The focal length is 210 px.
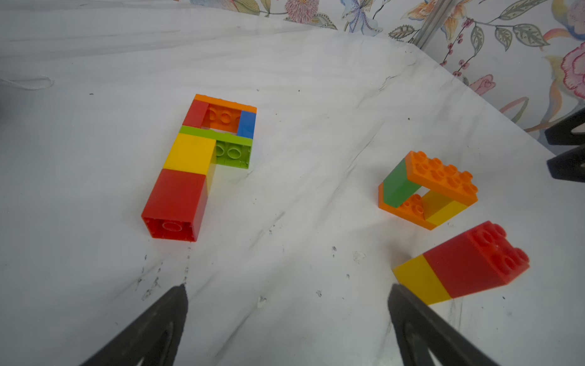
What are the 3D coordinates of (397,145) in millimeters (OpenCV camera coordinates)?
(157, -53, 318)

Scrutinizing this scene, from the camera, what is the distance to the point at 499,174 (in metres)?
0.350

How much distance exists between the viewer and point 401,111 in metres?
0.384

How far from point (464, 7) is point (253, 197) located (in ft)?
2.840

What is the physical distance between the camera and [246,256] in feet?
0.548

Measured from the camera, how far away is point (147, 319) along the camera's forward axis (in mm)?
73

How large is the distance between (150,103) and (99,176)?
10.0cm

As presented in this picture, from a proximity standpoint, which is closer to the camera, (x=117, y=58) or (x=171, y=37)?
(x=117, y=58)

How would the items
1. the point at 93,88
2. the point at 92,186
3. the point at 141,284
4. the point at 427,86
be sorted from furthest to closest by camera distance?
the point at 427,86 → the point at 93,88 → the point at 92,186 → the point at 141,284

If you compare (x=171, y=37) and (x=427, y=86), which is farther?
(x=427, y=86)

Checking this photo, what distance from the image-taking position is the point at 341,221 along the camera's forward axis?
21.0 cm

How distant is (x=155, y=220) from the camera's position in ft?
0.470

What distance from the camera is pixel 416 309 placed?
79 millimetres

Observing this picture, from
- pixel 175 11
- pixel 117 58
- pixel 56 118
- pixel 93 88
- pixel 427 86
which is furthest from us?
pixel 427 86

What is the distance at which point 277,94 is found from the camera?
31.2cm

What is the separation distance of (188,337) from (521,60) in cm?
85.9

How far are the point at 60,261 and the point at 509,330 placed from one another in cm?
35.4

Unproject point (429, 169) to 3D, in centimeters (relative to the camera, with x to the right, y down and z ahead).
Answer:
(12.6, -1.2, 19.7)

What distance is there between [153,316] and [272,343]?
9.3 centimetres

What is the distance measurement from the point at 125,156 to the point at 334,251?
204mm

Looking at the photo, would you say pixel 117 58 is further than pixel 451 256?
Yes

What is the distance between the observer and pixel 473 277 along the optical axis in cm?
13.5

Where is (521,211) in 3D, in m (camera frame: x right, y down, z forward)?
(0.323, 0.037, 0.305)
